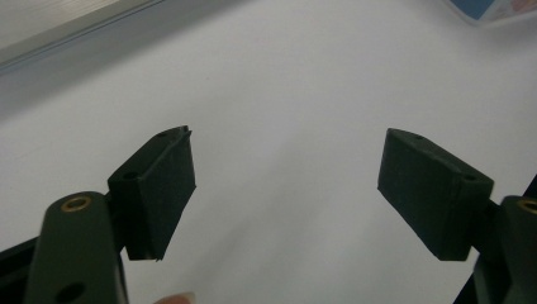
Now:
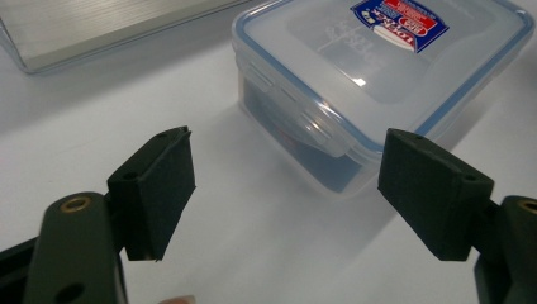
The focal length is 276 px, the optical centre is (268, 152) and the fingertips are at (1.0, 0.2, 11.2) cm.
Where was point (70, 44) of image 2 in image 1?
[21, 40]
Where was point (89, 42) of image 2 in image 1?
[44, 35]
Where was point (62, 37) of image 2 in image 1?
[11, 32]
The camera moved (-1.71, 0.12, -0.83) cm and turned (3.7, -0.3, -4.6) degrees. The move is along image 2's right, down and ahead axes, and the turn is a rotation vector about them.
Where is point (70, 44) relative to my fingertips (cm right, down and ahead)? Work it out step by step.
Match in image 1: (21, 40)
Lens distortion: small
With the camera's turn undone = (21, 40) rotated by (-3.7, 0.3, 4.6) degrees = (39, 42)
Shift in x = 39 − 70 = -31 px
Pixels from centre = 39 − 268 = -229 px
Depth = (focal length × move right − pixels from centre × move ahead) ÷ shift = (276 × (-1.71) − (-229) × (-0.83)) ÷ (-31) = (-471.96 − 190.07) ÷ (-31) = -662.03 ÷ (-31) = 21.4 cm
Right of the camera ≈ -15.6 cm
Down from the camera ≈ -8.4 cm
Offset = (right, down, depth) − fingertips = (-15.6, -8.4, 21.4) − (1.0, 0.2, 11.2) = (-16.6, -8.6, 10.2) cm
Between the fingers? no
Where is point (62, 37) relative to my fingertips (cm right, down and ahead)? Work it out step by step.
Match in image 1: (11, 32)
Lens distortion: small
With the camera's turn undone = (11, 32) rotated by (-3.7, 0.3, 4.6) degrees = (30, 34)
Shift in x = 30 − 62 = -32 px
Pixels from centre = 30 − 268 = -238 px
Depth = (focal length × move right − pixels from centre × move ahead) ÷ shift = (276 × (-1.71) − (-238) × (-0.83)) ÷ (-32) = (-471.96 − 197.54) ÷ (-32) = -669.5 ÷ (-32) = 20.9 cm
Right of the camera ≈ -15.8 cm
Down from the camera ≈ -8.8 cm
Offset = (right, down, depth) − fingertips = (-15.8, -8.8, 20.9) − (1.0, 0.2, 11.2) = (-16.8, -9.0, 9.7) cm
Between the fingers? no
